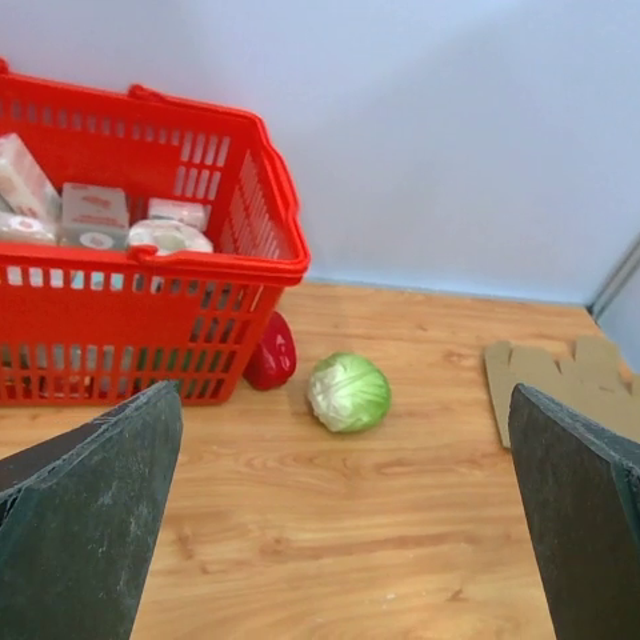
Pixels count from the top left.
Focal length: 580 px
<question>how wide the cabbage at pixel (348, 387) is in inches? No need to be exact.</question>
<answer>4 in.</answer>
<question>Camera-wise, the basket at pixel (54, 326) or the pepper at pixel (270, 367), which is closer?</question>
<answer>The basket.</answer>
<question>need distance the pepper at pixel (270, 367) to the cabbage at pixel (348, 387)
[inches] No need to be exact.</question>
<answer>4 in.</answer>
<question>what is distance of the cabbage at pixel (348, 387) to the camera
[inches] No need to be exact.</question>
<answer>26 in.</answer>
